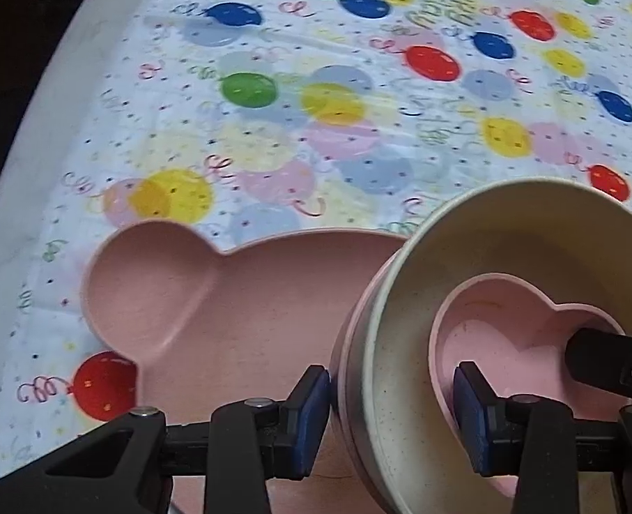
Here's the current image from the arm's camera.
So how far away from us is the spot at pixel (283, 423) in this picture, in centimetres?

10.3 cm

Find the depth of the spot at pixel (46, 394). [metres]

0.271 m

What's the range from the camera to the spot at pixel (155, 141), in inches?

13.9 in

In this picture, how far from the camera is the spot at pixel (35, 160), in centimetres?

33.8 cm

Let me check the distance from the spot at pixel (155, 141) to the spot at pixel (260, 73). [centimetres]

10.0 cm

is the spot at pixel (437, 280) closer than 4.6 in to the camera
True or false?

false

